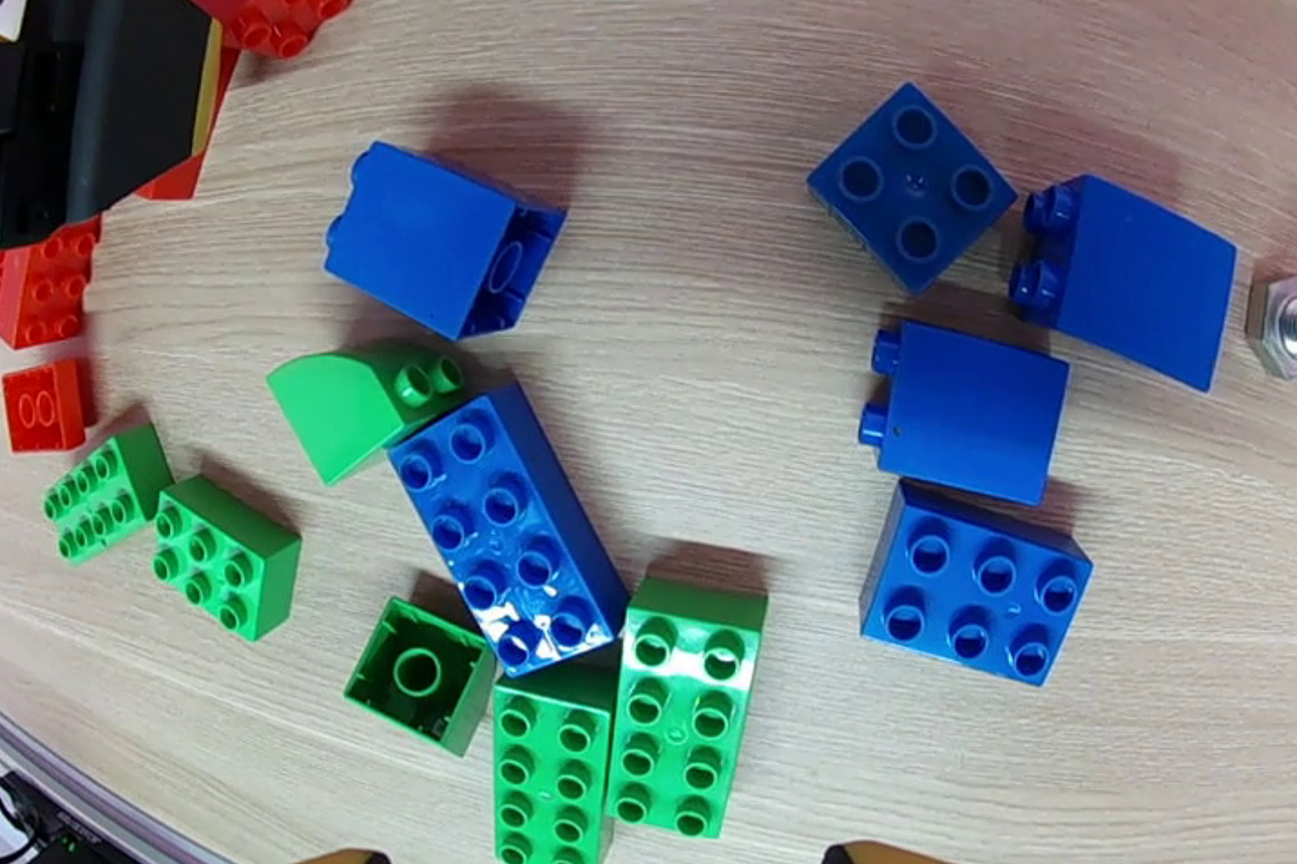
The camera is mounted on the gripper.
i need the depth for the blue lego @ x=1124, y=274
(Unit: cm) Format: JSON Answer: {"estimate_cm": 10.9}
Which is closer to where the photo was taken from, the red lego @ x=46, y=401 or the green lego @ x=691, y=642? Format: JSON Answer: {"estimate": "green lego"}
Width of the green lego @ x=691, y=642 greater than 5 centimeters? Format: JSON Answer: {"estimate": false}
